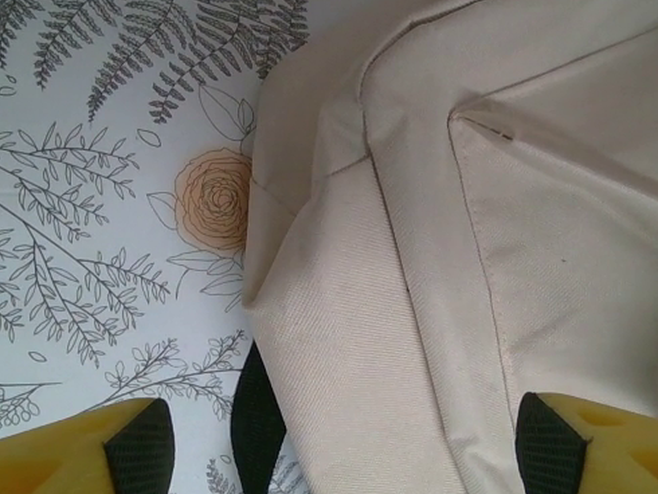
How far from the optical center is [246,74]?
205mm

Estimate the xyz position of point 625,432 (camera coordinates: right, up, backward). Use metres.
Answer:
(0.042, -0.026, -0.074)

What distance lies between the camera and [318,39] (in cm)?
21.4

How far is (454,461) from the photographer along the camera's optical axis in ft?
0.70

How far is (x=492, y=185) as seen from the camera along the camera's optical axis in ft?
0.59

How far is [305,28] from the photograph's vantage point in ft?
0.70

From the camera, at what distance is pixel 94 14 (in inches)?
7.08

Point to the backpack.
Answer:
(545, 214)

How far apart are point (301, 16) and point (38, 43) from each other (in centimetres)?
9.9

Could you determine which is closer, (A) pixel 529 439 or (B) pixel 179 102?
(A) pixel 529 439

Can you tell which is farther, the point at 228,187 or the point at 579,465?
the point at 228,187

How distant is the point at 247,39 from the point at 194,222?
0.247ft

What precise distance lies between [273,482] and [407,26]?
0.18 metres

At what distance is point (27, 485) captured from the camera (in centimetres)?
7.4

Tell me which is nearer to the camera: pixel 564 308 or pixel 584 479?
pixel 584 479

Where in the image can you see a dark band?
(257, 422)

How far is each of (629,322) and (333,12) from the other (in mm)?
176

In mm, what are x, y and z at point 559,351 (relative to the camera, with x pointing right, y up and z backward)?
(89, -40, -202)

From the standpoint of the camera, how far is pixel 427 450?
21.0 centimetres
